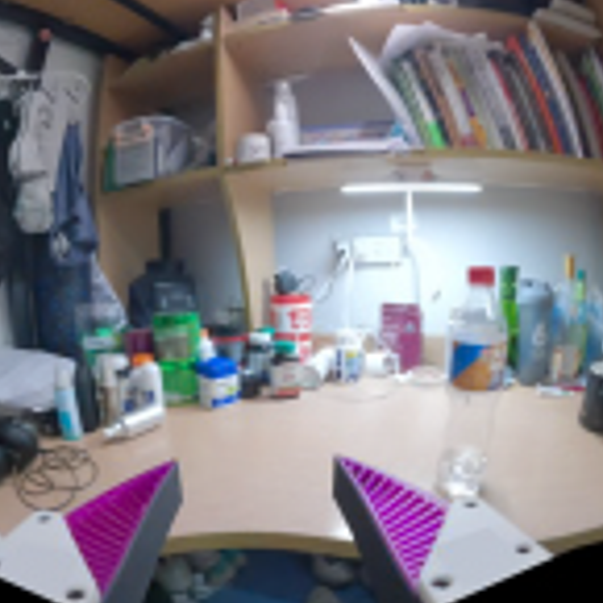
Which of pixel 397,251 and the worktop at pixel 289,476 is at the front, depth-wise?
the worktop at pixel 289,476

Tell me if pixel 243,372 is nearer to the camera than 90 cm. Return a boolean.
true

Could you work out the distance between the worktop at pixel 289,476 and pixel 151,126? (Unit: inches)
29.9 in

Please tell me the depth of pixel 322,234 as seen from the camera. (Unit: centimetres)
104.5 cm

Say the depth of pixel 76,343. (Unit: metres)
0.643 m

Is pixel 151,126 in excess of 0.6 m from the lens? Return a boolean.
true

